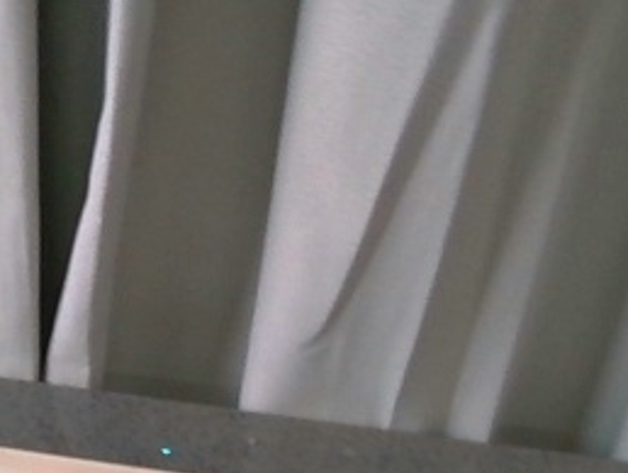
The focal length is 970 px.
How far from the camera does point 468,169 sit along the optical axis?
1.346ft

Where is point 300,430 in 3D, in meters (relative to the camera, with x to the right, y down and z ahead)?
(-0.007, 0.099, 0.499)

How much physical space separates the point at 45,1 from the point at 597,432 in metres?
0.347

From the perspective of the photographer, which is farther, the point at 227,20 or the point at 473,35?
the point at 227,20

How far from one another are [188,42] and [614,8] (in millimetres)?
164

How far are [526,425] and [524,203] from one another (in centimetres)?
13.6

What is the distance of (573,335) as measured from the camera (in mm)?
495

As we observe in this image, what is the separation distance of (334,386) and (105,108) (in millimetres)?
179

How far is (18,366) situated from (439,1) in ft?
0.947

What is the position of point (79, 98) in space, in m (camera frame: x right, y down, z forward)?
(-0.104, -0.061, 0.428)

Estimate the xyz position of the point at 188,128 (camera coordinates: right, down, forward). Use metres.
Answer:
(-0.057, -0.049, 0.443)

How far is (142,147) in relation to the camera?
0.439 meters

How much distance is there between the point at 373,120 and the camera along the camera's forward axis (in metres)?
0.398

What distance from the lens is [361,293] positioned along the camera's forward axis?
45.1 centimetres

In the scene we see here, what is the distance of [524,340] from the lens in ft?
1.560

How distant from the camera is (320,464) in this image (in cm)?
47.7

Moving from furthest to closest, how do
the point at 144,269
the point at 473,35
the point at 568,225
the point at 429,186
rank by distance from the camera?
the point at 144,269 → the point at 568,225 → the point at 429,186 → the point at 473,35

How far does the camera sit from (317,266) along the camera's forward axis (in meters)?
0.444

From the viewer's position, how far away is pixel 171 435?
0.484 m

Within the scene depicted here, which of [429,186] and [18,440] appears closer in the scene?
[429,186]

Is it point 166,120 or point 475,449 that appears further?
point 475,449

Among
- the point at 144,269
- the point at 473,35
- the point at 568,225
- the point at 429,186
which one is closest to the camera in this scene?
the point at 473,35

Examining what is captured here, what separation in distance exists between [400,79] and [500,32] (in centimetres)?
3.8
